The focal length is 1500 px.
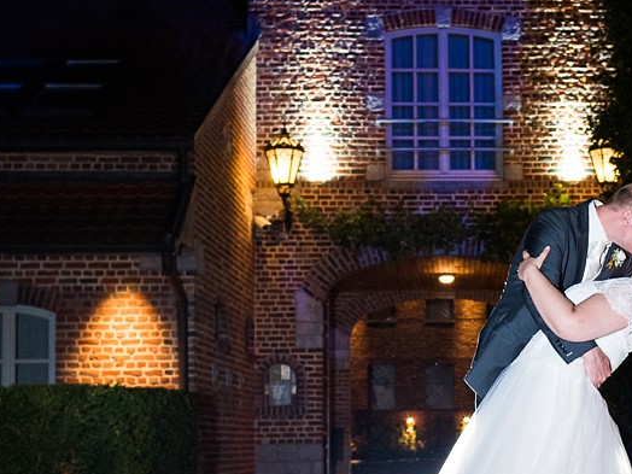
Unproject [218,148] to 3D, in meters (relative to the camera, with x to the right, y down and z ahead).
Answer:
(-1.15, -1.04, 17.85)

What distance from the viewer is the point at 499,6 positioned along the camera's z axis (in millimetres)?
20754

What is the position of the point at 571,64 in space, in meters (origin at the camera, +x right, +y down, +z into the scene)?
(3.54, -2.39, 20.68)

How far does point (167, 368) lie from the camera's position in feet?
52.2

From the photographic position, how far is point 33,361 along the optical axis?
16.3 m

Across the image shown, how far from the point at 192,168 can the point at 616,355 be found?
10943 mm

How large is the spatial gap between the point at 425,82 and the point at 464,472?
50.9 ft

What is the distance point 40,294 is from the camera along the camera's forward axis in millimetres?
16060

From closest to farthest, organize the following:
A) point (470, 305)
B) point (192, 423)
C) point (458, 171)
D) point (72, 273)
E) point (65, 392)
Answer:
point (65, 392), point (192, 423), point (72, 273), point (458, 171), point (470, 305)

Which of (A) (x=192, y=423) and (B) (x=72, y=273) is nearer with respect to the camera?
(A) (x=192, y=423)

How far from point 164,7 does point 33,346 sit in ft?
24.8

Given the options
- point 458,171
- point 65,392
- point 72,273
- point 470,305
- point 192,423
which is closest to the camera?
point 65,392

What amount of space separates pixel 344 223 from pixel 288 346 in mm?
1906

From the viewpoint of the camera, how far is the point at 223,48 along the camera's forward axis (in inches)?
788

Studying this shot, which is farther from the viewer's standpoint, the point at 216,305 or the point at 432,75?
the point at 432,75

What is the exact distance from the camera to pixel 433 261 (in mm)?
20726

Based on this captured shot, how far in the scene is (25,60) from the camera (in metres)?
19.0

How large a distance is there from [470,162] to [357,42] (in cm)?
227

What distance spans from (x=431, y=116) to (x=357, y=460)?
1413 cm

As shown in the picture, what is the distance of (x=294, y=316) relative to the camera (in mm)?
20592

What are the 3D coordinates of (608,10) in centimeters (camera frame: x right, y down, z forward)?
(343, -266, 1747)

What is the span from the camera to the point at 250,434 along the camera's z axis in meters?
20.2

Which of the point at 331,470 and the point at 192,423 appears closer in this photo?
the point at 192,423
